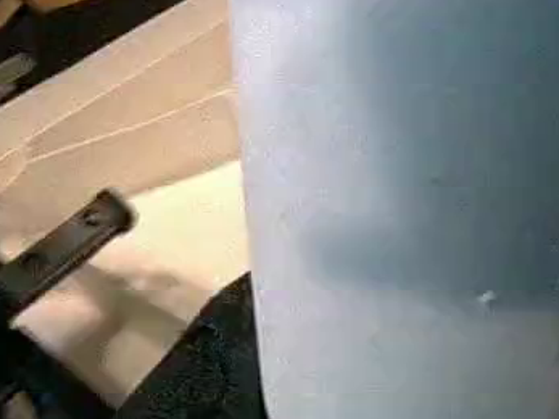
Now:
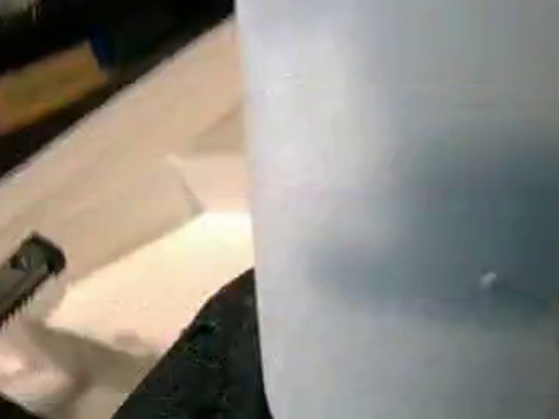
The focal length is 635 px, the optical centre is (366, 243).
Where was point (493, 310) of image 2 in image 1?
moved
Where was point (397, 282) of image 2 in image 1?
moved
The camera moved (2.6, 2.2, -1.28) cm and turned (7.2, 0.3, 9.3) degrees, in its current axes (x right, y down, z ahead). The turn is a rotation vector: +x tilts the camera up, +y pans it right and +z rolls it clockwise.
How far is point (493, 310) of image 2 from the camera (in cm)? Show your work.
In image 1: it moved, so can't triangulate
Depth by eye: about 5.2 cm
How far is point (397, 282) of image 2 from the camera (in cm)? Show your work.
In image 1: it moved, so can't triangulate
Depth by eye: about 5.2 cm
